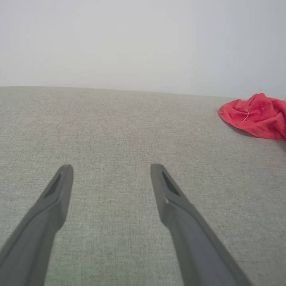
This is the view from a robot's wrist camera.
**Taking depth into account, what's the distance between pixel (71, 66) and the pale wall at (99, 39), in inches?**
4.4 in

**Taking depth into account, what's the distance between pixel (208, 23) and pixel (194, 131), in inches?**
16.3 in

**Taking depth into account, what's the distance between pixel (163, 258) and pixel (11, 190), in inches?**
6.3 in

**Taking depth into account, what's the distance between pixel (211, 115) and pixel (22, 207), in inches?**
12.1 in

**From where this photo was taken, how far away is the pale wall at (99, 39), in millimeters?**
522 mm

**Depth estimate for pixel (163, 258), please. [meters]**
0.167 m

